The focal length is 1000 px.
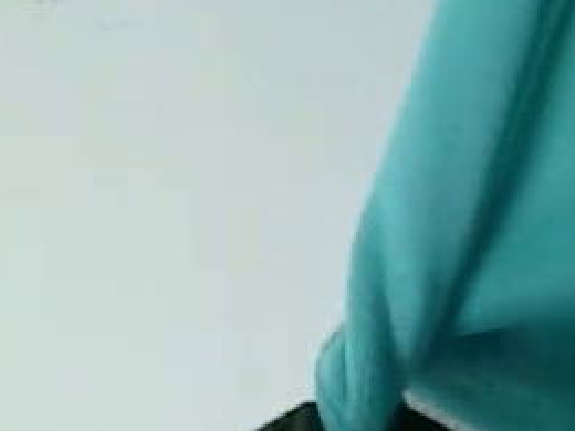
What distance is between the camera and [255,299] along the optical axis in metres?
0.371

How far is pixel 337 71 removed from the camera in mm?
341

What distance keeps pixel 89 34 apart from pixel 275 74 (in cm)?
6.0

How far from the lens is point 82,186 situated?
13.17 inches

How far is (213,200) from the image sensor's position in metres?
0.349

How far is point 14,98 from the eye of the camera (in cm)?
31.7

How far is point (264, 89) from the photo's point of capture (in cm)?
33.8

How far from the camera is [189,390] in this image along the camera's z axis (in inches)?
14.87

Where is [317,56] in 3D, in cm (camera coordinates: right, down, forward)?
(1.0, -5.3, 33.8)

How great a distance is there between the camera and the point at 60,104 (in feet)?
1.056

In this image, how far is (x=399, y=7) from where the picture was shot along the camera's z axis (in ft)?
1.105

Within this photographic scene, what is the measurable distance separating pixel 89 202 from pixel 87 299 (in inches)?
1.42

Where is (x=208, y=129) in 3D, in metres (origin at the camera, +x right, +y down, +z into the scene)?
(-0.026, -0.028, 0.338)

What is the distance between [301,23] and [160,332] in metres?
0.121

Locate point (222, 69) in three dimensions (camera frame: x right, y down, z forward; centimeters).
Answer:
(-2.1, -4.7, 33.1)
